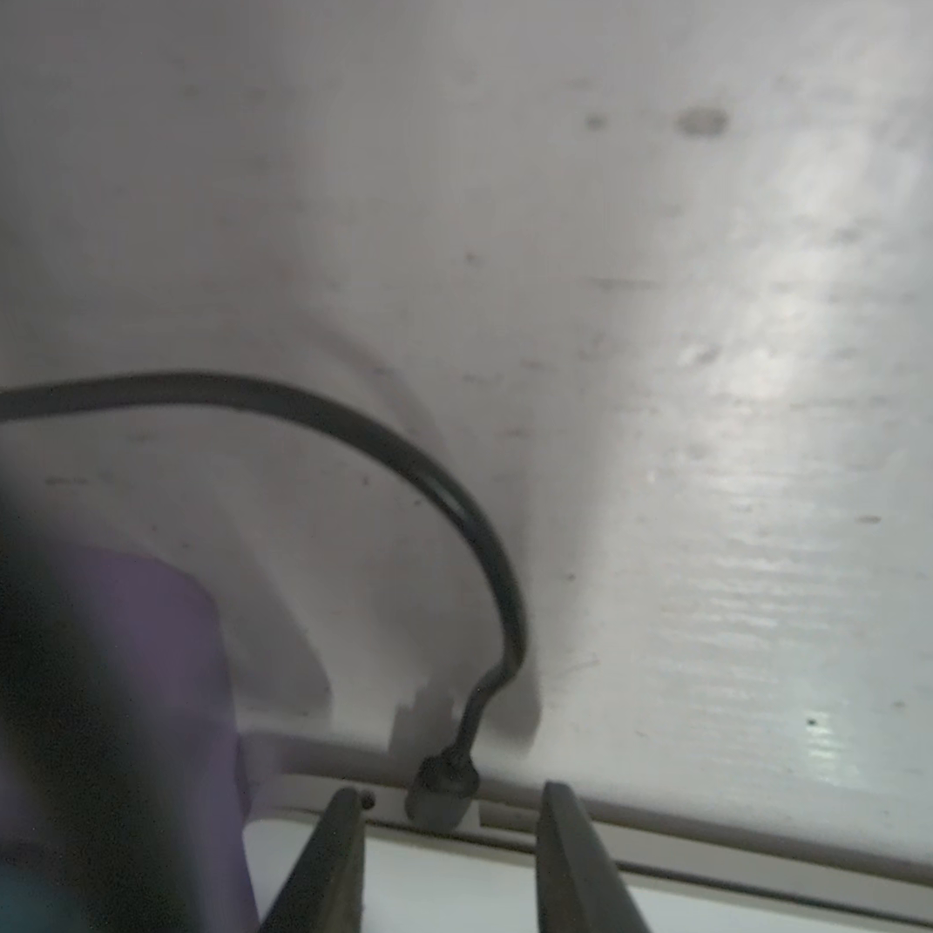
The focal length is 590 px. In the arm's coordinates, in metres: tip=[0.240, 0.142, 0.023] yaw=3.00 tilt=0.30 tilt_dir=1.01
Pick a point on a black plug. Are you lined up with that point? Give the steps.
Black plug: pixel (446, 782)
Going straight down, the gripper lands at: (409, 726)
Gap right in the image ≈ 0.007 m
Gap up in the image ≈ -0.001 m
Image right, in the arm's axes = (cos(yaw), sin(yaw)) = (cos(3.00), sin(3.00)) = (-0.990, 0.141)
Image up, in the arm's axes = (-sin(yaw), cos(yaw)) = (-0.141, -0.990)
Move = gap right * image right + gap up * image up = 0.007 * (-0.990, 0.141) + (-0.001) * (-0.141, -0.990) = (-0.007, 0.002) m
New position = tip + move = (0.240, 0.142) + (-0.007, 0.002) = (0.233, 0.144) m
Length of the move = sqrt((-0.007)^2 + 0.002^2) = 0.007 m
Lined up (within 0.02 m)? 0.007 < 0.02, so yes
